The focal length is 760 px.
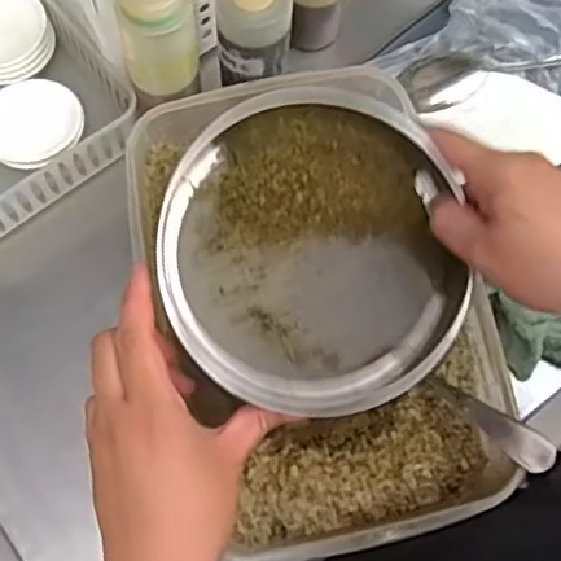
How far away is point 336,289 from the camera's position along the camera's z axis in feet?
1.444

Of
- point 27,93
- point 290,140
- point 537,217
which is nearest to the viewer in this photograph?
point 537,217

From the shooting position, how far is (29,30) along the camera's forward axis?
21.80 inches

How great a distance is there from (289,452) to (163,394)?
10.5cm

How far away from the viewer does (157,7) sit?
1.442ft

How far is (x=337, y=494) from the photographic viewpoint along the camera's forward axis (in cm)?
44.1

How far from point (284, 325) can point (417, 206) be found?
103mm

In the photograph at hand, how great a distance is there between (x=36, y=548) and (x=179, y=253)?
0.699 ft

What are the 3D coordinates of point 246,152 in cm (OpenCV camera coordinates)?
(-1.9, -7.4, 42.8)

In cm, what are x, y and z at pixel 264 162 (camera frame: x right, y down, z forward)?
(-0.9, -6.8, 42.9)

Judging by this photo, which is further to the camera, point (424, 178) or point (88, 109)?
point (88, 109)

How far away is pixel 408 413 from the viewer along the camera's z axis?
44.8 cm

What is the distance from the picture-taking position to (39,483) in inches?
19.28

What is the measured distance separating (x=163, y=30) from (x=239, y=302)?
171 millimetres

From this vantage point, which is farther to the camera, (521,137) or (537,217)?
(521,137)

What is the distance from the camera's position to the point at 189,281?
42.9cm

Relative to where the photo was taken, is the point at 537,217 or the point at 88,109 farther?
the point at 88,109

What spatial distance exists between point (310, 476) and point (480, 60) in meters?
0.341

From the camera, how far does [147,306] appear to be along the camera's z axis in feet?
1.252

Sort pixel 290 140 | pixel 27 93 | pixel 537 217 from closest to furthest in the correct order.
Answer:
pixel 537 217 < pixel 290 140 < pixel 27 93

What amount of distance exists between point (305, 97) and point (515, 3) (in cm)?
27.6

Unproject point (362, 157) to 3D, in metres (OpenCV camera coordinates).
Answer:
(0.047, -0.071, 0.431)

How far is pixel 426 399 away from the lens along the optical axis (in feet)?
1.484
